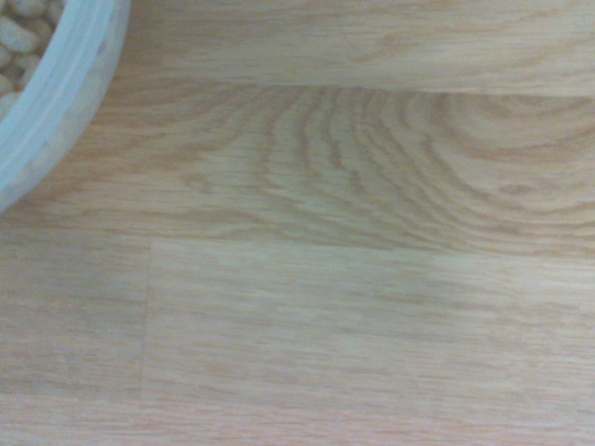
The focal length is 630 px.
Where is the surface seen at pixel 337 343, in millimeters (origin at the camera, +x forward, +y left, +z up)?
(192, -12, -37)

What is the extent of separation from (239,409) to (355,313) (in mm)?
45

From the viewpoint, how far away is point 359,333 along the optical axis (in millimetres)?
192

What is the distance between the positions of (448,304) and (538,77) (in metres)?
0.075

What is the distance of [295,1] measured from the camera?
200mm

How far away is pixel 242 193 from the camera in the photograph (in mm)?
197

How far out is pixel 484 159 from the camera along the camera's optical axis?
0.193 m

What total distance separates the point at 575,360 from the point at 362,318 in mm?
64

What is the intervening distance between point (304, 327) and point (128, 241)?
0.197 ft

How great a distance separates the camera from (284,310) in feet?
0.635

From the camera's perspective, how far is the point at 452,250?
0.192 meters

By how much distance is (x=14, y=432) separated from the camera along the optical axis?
19.5 centimetres

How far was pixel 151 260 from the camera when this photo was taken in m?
0.197

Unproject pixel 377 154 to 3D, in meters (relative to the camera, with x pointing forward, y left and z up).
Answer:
(0.195, -0.025, 0.021)

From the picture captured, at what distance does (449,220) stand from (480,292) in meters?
0.024

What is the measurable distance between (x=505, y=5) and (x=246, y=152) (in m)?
0.092

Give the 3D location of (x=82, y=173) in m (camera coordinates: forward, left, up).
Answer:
(0.200, 0.067, 0.015)

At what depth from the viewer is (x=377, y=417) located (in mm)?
190
